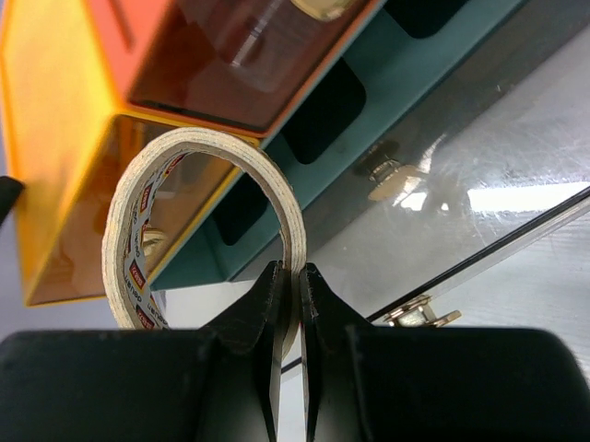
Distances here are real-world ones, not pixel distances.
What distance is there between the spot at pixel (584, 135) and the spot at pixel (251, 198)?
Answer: 232 mm
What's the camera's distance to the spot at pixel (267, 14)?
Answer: 127 mm
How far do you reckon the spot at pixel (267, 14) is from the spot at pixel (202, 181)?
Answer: 91 mm
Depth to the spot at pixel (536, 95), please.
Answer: 241 mm
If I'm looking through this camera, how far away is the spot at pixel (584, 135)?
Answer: 223 mm
